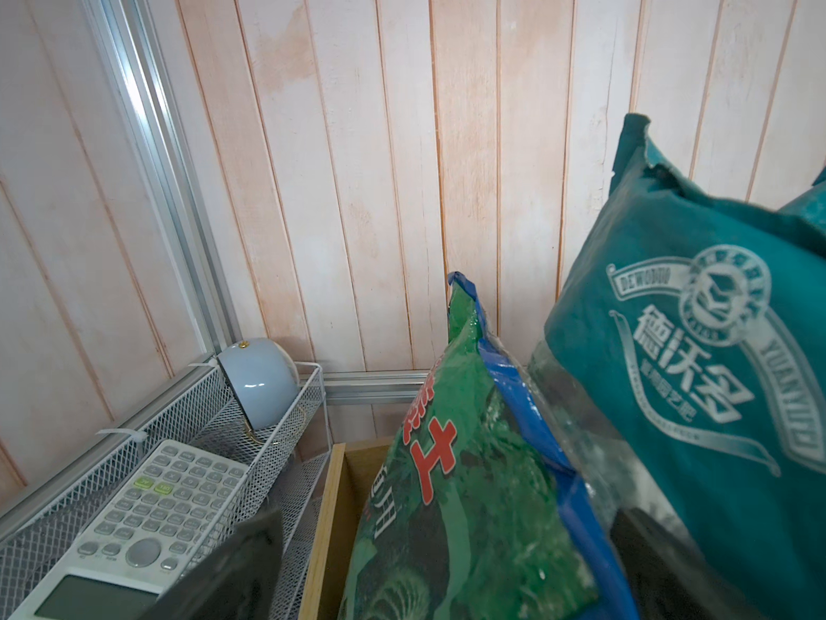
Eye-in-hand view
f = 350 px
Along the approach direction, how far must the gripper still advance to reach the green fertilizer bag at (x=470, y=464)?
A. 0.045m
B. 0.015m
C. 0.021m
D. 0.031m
D
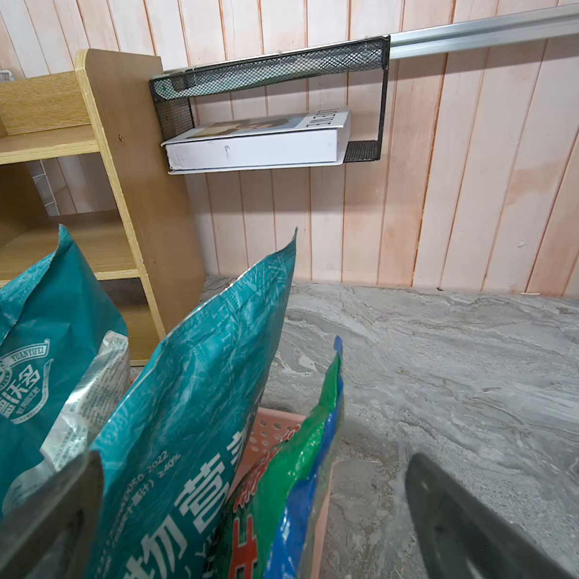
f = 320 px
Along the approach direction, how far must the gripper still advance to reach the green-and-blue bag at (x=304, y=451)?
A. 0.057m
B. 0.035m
B
